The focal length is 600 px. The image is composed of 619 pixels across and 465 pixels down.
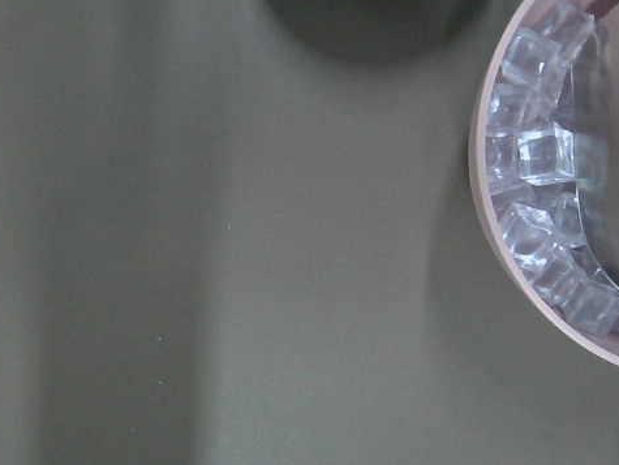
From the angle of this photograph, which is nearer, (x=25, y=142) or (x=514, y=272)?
(x=514, y=272)

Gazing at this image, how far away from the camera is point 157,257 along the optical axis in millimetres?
339

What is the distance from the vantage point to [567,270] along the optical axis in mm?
276

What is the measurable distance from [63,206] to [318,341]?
6.42 inches

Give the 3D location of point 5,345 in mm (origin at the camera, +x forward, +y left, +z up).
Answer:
(336, 172, -64)

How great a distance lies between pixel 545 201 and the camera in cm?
28.4

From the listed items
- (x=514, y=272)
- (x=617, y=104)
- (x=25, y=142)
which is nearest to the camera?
(x=514, y=272)

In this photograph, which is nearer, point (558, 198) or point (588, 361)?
point (558, 198)

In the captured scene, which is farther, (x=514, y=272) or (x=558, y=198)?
(x=558, y=198)

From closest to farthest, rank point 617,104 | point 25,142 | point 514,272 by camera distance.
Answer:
1. point 514,272
2. point 617,104
3. point 25,142

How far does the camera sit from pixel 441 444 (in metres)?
0.346

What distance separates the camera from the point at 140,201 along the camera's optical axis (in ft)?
1.108

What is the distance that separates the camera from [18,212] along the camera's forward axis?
33.5 cm

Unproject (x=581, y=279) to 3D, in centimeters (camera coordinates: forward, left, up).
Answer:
(27.5, -12.3, -2.1)

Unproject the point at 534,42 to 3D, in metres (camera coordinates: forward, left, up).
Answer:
(0.277, -0.102, 0.087)

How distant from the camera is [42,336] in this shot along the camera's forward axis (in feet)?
1.106

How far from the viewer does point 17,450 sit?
0.337 m

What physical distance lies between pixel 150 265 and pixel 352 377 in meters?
0.131

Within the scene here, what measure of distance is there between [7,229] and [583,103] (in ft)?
1.012

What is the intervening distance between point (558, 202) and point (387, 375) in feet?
0.440

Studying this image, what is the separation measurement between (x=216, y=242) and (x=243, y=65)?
0.330 ft

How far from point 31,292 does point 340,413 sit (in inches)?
7.40

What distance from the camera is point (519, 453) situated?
1.138 feet
